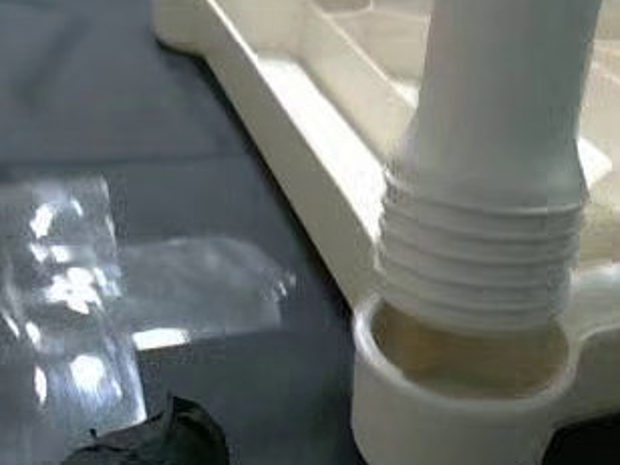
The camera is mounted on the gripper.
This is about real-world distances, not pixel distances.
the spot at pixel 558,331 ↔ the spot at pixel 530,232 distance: 0.04 metres
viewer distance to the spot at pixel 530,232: 0.15 metres
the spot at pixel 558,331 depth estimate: 0.18 metres
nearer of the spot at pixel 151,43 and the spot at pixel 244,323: The spot at pixel 244,323
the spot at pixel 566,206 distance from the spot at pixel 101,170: 0.21 metres
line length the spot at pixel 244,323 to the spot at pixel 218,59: 0.19 metres
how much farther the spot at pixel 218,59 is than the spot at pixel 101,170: 0.08 metres
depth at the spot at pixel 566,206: 0.15 metres
